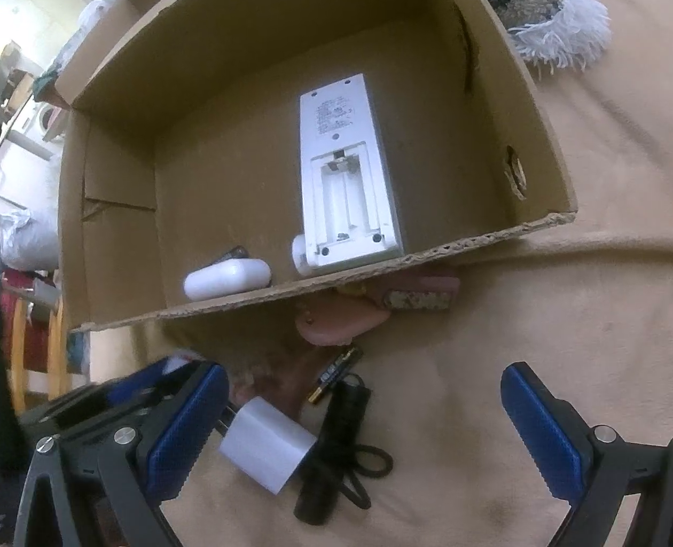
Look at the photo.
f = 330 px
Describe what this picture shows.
A gripper with blue pads reaches over a beige cloth where a white plug, a black cylinder with a cord and other small items lie beside an open box holding a white device with an empty battery compartment.
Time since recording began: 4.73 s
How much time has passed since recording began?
4.73 seconds have passed since recording began.
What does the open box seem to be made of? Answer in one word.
Cardboard
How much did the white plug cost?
Can't tell from the photo.
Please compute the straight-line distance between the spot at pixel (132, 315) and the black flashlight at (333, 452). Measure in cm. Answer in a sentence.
I'd say 19.0 cm.
